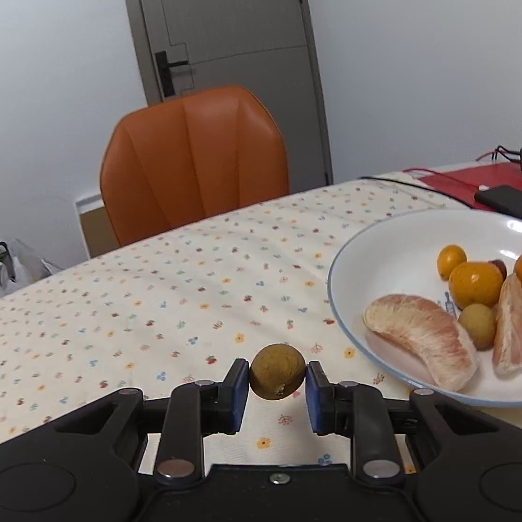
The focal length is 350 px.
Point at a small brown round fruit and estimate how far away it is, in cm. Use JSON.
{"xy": [276, 371], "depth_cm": 12.6}
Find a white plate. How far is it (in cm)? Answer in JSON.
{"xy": [391, 257], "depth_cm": 27.1}
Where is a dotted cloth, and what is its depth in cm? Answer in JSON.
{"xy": [161, 312], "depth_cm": 29.6}
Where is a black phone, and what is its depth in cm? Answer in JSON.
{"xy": [508, 200], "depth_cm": 35.7}
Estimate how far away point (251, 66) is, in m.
1.519
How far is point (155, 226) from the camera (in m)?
0.874
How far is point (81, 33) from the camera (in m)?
1.151
